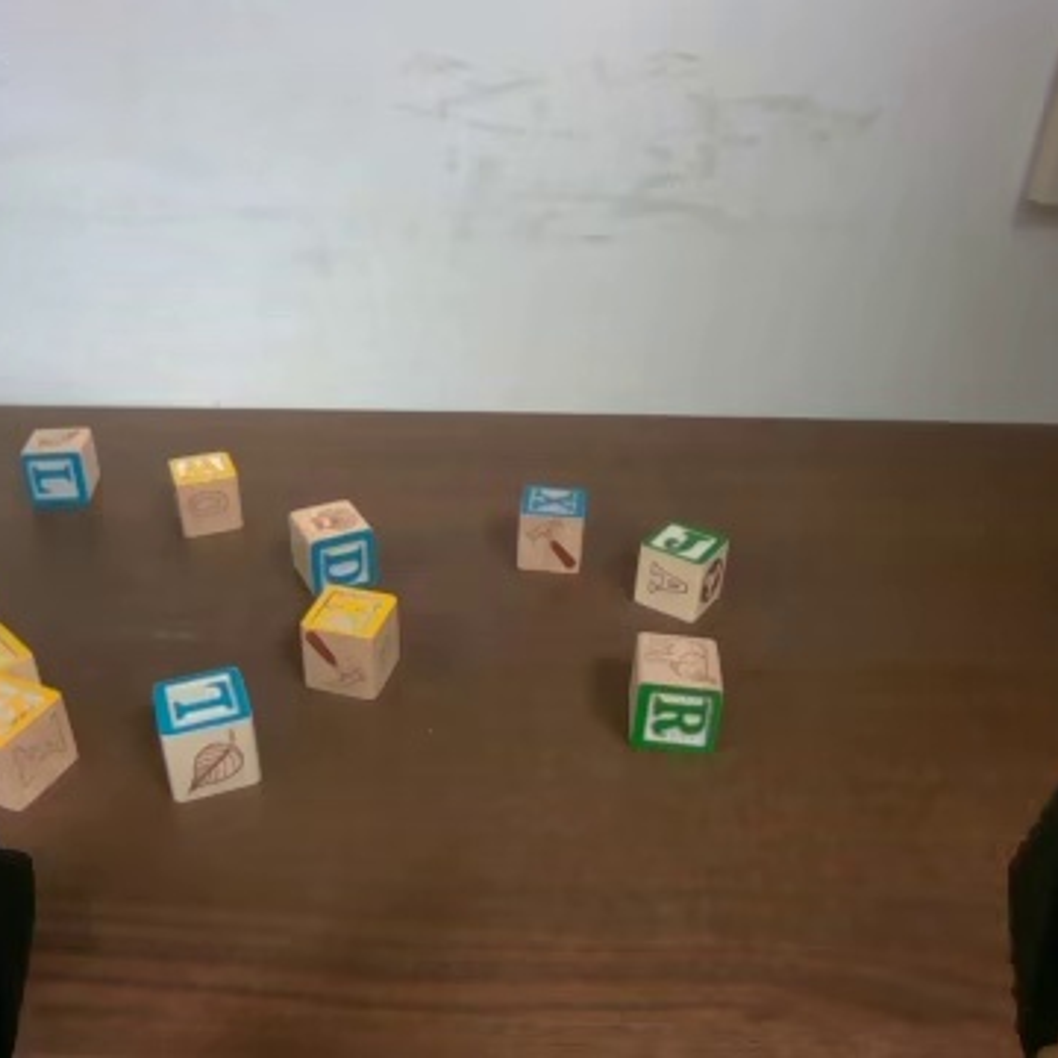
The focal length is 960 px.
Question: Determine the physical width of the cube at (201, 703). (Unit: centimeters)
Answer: 2.8 centimeters

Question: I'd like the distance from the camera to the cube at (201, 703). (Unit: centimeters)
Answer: 32.4 centimeters

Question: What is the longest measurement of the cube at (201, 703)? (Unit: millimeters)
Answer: 41 millimeters

